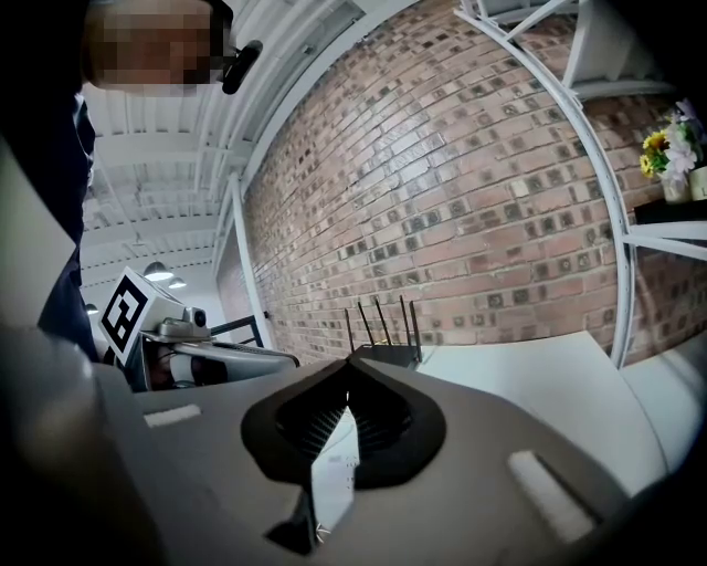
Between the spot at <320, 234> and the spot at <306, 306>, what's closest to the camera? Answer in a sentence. In the comparison between the spot at <320, 234> and the spot at <306, 306>, the closer to the camera is the spot at <320, 234>.
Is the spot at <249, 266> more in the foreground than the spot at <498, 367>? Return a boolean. false
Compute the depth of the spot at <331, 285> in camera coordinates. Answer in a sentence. The distance from the camera to the spot at <331, 285> is 882 millimetres.
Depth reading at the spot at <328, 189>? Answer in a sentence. As far as I can tell, the spot at <328, 189> is 770 millimetres from the camera.
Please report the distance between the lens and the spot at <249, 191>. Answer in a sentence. The spot at <249, 191> has a depth from the camera of 1531 millimetres.
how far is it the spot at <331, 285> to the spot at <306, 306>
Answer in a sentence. The segment joining the spot at <331, 285> and the spot at <306, 306> has a length of 333 millimetres.
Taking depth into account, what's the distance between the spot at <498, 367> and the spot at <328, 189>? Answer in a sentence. From the spot at <498, 367> to the spot at <328, 189> it is 959 millimetres.
